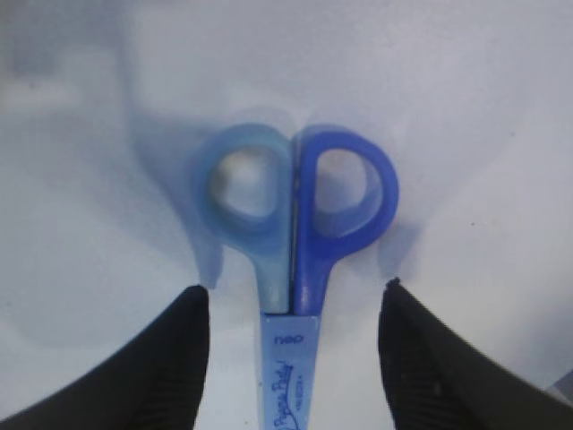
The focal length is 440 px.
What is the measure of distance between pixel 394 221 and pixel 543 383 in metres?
0.088

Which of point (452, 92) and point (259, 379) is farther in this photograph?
point (259, 379)

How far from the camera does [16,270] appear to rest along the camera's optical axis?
0.122m

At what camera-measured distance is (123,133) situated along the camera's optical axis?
0.107 metres

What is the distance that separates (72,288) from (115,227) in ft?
0.080

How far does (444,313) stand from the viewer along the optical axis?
0.136 metres

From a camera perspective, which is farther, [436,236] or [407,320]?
[436,236]

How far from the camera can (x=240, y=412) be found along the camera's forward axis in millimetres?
151

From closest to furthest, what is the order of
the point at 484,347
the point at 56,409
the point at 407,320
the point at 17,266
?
the point at 56,409, the point at 407,320, the point at 17,266, the point at 484,347

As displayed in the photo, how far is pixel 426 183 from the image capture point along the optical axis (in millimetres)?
116

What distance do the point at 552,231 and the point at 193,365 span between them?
103 mm

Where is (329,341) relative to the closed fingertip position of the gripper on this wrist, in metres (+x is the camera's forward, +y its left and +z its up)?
(0.018, -0.011, -0.013)

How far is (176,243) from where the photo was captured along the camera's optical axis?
121 millimetres

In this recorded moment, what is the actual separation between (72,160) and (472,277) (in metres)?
0.114

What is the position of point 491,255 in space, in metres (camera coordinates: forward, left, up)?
(0.128, -0.059, -0.016)

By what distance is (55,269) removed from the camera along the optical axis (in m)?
0.123

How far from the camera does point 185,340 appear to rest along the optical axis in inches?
3.76

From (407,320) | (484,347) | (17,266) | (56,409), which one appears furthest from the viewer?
(484,347)

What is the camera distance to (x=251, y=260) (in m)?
0.119

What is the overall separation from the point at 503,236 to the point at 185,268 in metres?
0.090

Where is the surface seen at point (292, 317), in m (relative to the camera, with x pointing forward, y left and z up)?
(0.124, -0.001, -0.033)

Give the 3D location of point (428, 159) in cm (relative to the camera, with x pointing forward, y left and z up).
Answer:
(11.3, -3.6, 1.1)

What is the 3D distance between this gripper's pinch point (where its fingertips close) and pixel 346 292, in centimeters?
1.9

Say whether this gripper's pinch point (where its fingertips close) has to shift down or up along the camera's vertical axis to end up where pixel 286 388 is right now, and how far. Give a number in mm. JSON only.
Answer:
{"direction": "down", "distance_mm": 26}

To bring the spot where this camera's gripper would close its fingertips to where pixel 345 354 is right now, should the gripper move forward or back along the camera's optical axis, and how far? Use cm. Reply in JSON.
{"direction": "forward", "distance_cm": 2.1}

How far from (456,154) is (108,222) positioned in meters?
0.092

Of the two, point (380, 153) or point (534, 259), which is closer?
point (380, 153)
